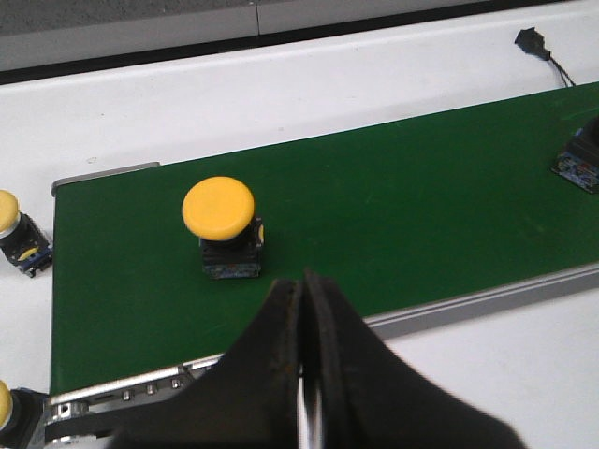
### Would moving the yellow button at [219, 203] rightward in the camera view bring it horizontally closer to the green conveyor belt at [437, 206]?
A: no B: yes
B

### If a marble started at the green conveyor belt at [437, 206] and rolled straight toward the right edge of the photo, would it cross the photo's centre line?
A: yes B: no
B

